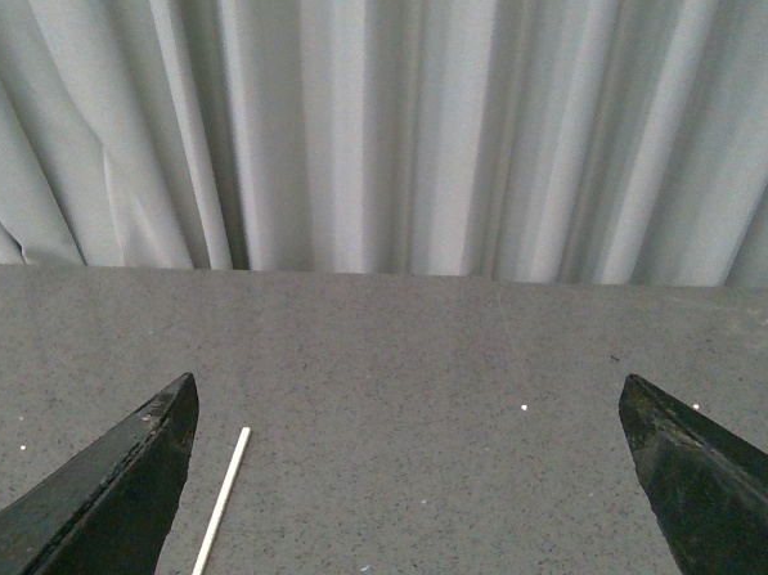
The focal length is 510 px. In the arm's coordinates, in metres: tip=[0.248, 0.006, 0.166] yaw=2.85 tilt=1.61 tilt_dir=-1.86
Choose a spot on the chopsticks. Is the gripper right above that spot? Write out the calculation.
Chopsticks: pixel (221, 502)
Going straight down, the gripper lands: below the picture
Gap right in the picture ~ -0.118 m
Gap up in the picture ~ 0.182 m
Picture right, in the arm's axes = (cos(yaw), sin(yaw)) = (cos(2.85), sin(2.85)) = (-0.958, 0.287)
Picture up, in the arm's axes = (-sin(yaw), cos(yaw)) = (-0.287, -0.958)
Move = gap right * picture right + gap up * picture up = -0.118 * (-0.958, 0.287) + 0.182 * (-0.287, -0.958) = (0.061, -0.208) m
Target = tip + move = (0.248, 0.006) + (0.061, -0.208) = (0.309, -0.202) m
Distance to move = sqrt(0.061**2 + (-0.208)**2) = 0.217 m
Lined up (within 0.02 m)? 0.217 >= 0.02, so no
